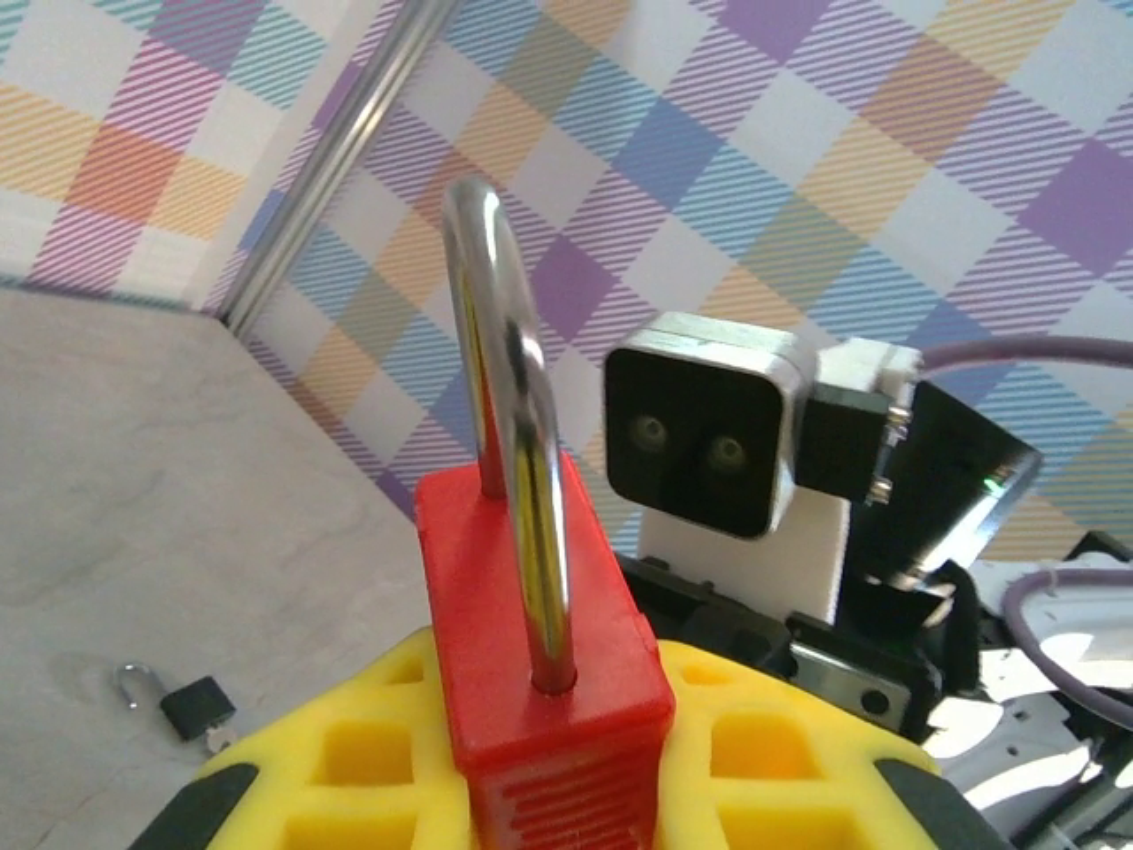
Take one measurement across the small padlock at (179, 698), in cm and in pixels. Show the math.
Actual size ≈ 7.4 cm
Endpoints: (125, 664), (233, 731)
Size in the image = √((233 - 125)² + (731 - 664)²) = 127 px
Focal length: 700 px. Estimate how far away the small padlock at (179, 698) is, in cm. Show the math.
Distance = focal length · actual size / size in the image = 700 · 7.4 / 127 = 40.8 cm
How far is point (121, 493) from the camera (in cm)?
51.3
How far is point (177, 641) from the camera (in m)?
0.440
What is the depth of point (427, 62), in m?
0.821
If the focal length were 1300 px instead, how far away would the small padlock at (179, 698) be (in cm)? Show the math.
Distance = focal length · actual size / size in the image = 1300 · 7.4 / 127 = 75.7 cm
